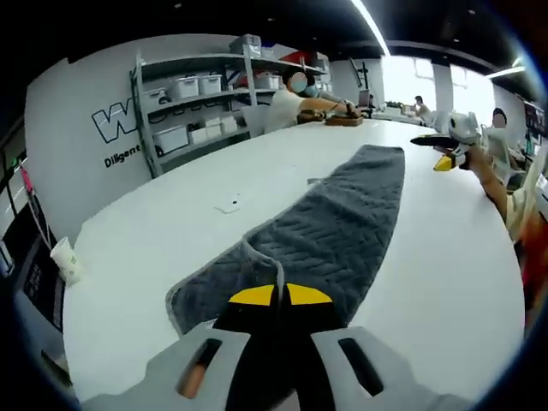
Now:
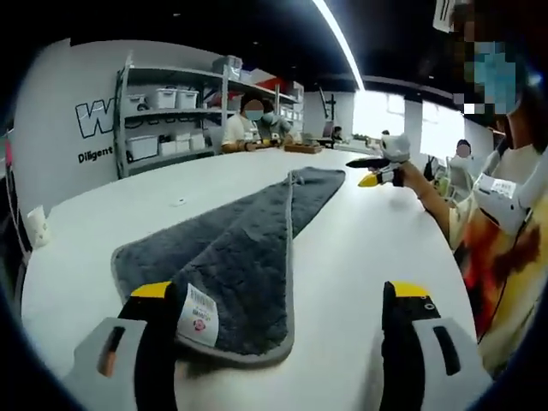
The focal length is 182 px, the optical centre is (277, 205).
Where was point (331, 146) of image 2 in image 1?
[369, 116]
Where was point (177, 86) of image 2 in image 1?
[197, 73]
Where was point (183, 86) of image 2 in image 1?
[204, 72]
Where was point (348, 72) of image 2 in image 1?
[372, 38]
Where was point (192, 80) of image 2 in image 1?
[211, 64]
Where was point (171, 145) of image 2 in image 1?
[201, 132]
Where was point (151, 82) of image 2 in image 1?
[168, 74]
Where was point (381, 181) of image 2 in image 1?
[454, 165]
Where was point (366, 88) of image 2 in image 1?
[391, 53]
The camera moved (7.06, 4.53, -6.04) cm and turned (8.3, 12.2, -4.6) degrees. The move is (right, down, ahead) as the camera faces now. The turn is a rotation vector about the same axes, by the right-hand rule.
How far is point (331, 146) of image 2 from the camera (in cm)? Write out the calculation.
Same point in image 1: (369, 116)
Lens distortion: too large to triangulate
Depth by eye ≈ 225.6 cm
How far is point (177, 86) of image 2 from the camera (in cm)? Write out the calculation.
Same point in image 1: (197, 73)
Lens distortion: too large to triangulate
Depth by eye ≈ 203.3 cm
